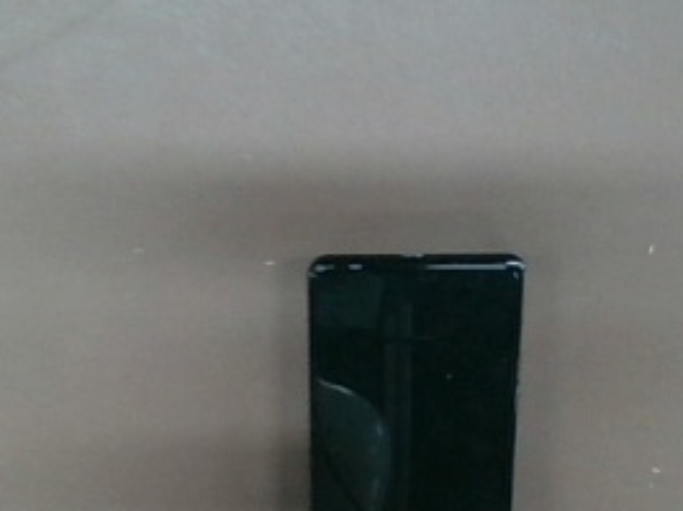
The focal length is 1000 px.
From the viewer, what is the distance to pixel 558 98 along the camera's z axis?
0.330 m

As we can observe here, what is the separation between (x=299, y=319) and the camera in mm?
343

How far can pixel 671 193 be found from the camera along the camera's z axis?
336mm

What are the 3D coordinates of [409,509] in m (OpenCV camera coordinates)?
(0.024, 0.090, 0.345)

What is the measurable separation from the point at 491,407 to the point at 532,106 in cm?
10.0

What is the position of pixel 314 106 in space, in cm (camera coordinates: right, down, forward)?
(-0.9, -4.7, 32.9)

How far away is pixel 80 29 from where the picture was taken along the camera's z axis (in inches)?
12.72

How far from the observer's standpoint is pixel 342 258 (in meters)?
0.332

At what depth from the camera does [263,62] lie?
0.326 m

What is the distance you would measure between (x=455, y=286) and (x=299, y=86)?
8.2cm

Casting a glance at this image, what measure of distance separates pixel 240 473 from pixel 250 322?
5.7cm

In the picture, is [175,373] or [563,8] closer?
[563,8]

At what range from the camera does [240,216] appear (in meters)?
0.335

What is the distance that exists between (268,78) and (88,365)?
11.6 centimetres

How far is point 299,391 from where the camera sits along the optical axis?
34.8cm

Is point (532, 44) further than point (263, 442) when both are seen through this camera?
No

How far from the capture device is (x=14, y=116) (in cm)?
32.8

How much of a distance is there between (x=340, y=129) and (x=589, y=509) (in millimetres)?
164

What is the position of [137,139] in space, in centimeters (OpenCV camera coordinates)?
(-6.7, -3.7, 33.0)

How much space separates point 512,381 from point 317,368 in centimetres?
6.6
